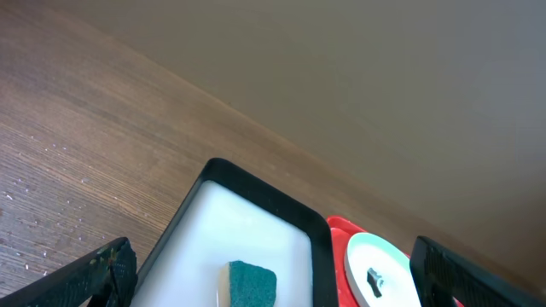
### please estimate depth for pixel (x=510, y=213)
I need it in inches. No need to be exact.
About 27 in

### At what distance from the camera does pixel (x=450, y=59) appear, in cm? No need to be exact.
About 53 cm

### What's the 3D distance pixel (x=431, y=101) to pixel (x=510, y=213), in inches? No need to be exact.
About 16 in

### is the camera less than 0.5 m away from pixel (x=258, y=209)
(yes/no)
Yes

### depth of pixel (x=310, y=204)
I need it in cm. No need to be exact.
About 47 cm

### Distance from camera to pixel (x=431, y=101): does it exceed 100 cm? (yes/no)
No

